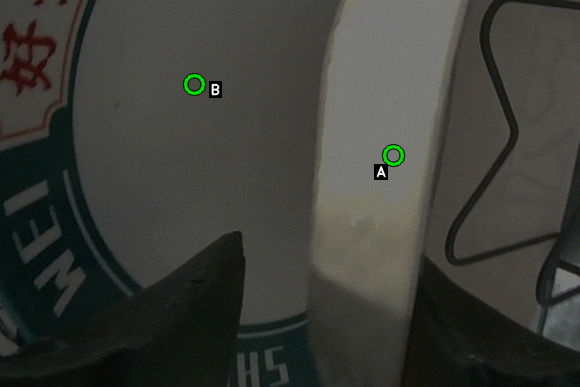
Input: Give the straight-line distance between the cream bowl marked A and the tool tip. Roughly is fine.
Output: 56 mm.
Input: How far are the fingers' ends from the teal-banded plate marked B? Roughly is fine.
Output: 54 mm.
